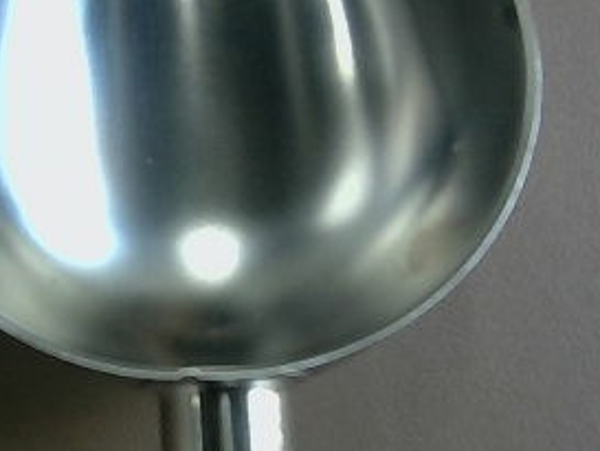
- Depth of the spot at pixel (554, 196) minus depth of the spot at pixel (207, 357) (inches)?
- 1.9 inches.
- Which of these two is further from the camera: the spot at pixel (106, 104), the spot at pixel (214, 438)?
- The spot at pixel (106, 104).
- Report the depth value at the spot at pixel (170, 416). Measure in inches.
- 5.4 inches.
